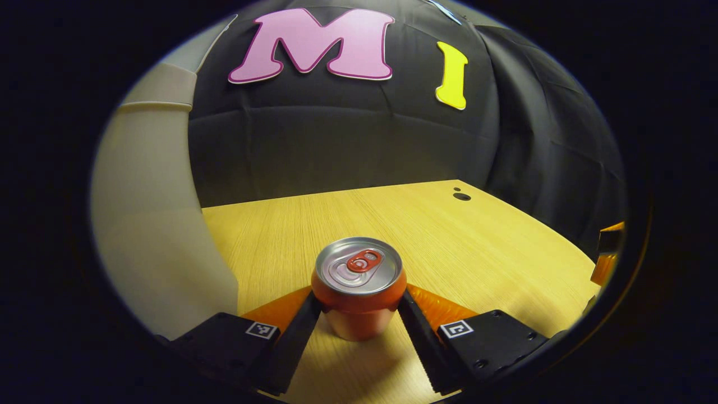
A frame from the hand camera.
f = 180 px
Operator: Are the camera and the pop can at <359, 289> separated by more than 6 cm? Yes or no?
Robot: yes
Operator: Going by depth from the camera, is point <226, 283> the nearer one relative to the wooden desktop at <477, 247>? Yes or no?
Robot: yes
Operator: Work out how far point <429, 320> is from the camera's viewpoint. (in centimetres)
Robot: 8.2 cm
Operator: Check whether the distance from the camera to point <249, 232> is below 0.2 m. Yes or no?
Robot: no
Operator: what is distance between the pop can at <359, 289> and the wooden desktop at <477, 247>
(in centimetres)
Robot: 28.8 cm
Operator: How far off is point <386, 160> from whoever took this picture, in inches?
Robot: 18.4 in
